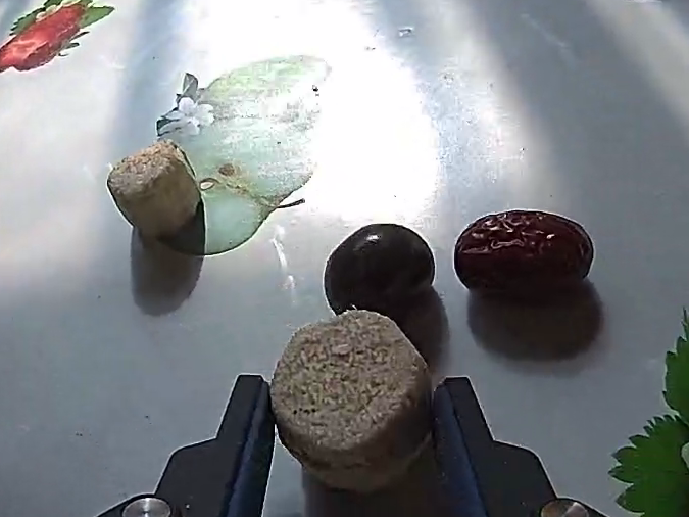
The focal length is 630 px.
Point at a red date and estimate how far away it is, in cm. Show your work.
Pixel: (523, 255)
Endpoints: (454, 249), (592, 258)
Size in pixels = sqrt((592 - 454)**2 + (258 - 249)**2) = 138 px
Physical size ~ 3.2 cm
Distance = focal length * physical size / size in pixels = 630 * 3.2 / 138 = 14.6 cm
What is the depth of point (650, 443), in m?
0.12
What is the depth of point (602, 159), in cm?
16.9
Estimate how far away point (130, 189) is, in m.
0.17
